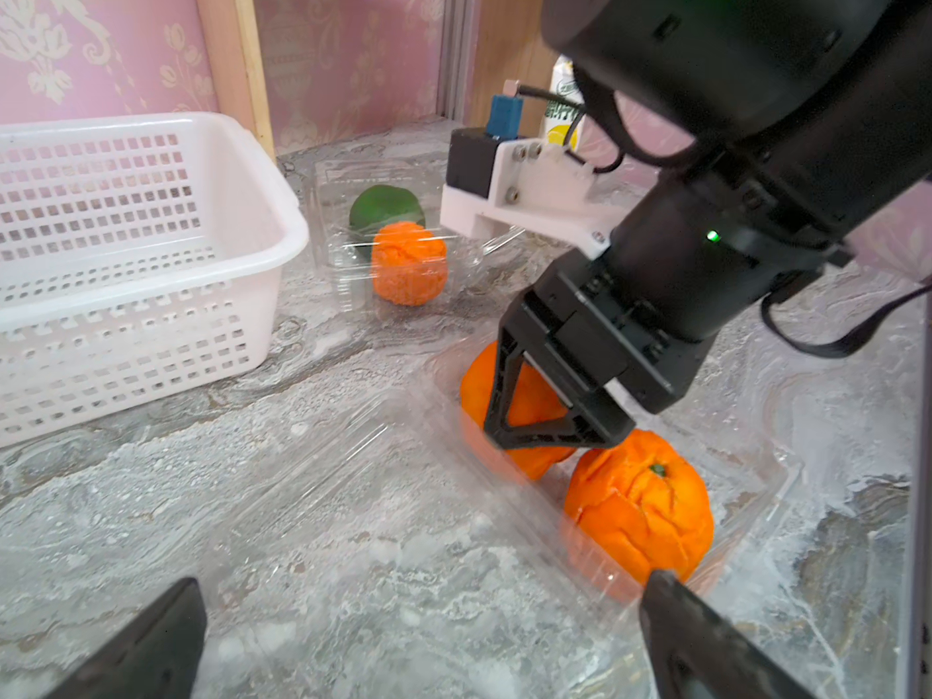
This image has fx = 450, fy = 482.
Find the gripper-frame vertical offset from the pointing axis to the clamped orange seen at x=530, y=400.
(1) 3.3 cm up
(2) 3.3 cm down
2
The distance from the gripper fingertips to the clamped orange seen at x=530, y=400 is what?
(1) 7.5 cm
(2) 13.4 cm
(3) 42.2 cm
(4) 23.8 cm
2
